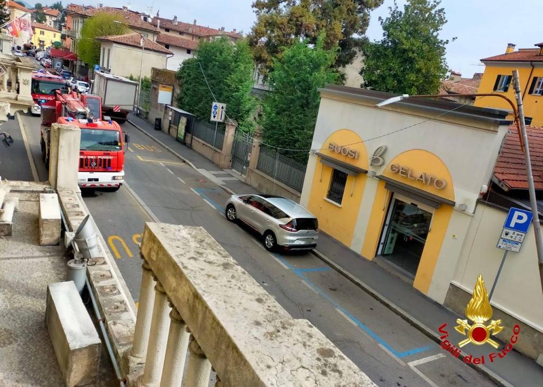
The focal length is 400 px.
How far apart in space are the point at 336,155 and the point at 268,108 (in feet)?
22.0

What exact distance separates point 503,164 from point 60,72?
6379 centimetres

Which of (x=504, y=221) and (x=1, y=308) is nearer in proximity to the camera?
(x=1, y=308)

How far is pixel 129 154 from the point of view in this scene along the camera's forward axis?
2436 cm

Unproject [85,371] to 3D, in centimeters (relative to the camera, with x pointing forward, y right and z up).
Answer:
(405, -186, -178)

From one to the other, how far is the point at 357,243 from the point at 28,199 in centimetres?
1102

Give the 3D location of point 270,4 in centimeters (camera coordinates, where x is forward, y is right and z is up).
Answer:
(3606, -12, 1686)

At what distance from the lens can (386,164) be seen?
47.4ft

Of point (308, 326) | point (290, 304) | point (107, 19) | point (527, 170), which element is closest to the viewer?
point (308, 326)

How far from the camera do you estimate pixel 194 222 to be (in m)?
15.3

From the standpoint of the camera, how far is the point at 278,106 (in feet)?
69.3

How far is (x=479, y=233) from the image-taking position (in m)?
11.7

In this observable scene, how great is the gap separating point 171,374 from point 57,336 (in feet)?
6.60

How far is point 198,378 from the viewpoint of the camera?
2799mm

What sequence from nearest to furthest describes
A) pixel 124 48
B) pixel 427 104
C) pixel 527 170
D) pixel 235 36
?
pixel 527 170
pixel 427 104
pixel 124 48
pixel 235 36

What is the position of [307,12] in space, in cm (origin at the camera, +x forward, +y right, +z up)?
(3438, 308, 1539)

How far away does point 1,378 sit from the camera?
3914 millimetres

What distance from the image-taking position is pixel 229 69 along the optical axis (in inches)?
1170

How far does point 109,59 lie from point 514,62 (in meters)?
42.4

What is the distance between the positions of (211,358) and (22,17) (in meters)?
26.7

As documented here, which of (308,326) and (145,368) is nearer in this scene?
(308,326)

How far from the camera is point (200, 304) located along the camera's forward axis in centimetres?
267
